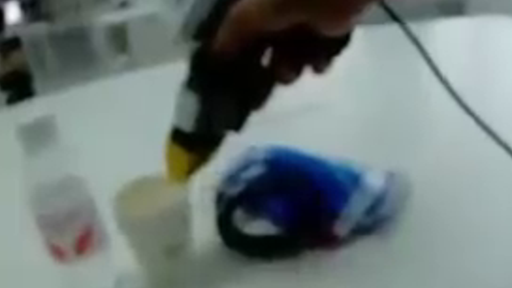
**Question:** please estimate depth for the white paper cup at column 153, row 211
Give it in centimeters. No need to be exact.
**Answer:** The camera is 31 centimeters from the white paper cup at column 153, row 211.

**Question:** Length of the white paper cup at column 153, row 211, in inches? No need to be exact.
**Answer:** About 3 inches.

